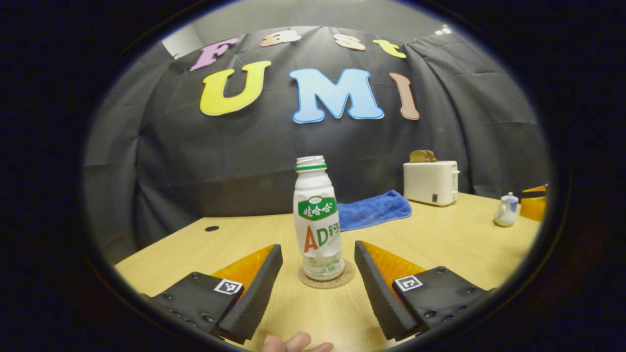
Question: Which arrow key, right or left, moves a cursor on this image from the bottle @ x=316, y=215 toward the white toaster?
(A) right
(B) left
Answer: A

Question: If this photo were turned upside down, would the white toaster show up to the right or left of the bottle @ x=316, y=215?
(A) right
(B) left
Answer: B

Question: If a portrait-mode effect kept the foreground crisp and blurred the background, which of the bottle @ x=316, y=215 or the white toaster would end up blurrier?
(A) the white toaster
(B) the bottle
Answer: A

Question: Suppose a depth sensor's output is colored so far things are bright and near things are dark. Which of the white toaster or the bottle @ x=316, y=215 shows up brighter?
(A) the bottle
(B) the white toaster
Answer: B

